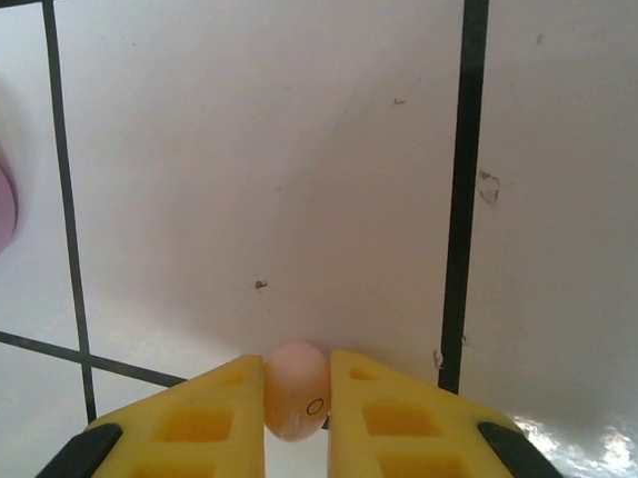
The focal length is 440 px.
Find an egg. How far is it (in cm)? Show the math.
Pixel: (299, 390)
Edge pixels: (297, 341), (297, 440)
Span in the image = 440 − 341 = 99 px
True span ≈ 2.0 cm
Depth = focal length × true span ÷ span in the image = 440 × 2.0 ÷ 99 = 8.9 cm
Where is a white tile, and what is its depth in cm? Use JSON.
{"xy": [267, 145], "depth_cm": 9.3}
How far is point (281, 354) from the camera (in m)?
0.095
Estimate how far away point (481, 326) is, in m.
0.083
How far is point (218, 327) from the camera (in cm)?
10.7
